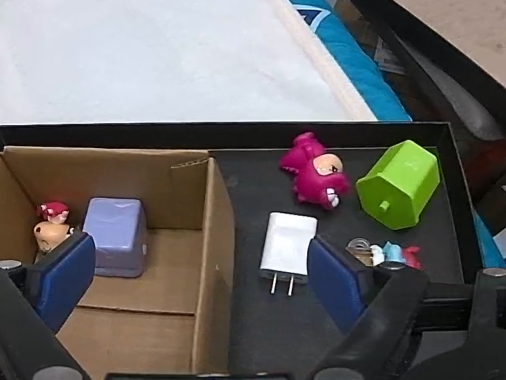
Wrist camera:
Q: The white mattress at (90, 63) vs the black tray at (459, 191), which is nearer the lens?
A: black tray
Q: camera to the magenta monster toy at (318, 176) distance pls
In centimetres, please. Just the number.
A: 35
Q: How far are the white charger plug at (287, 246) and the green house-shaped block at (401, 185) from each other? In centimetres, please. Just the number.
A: 9
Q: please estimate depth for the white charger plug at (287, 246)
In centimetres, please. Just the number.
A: 34
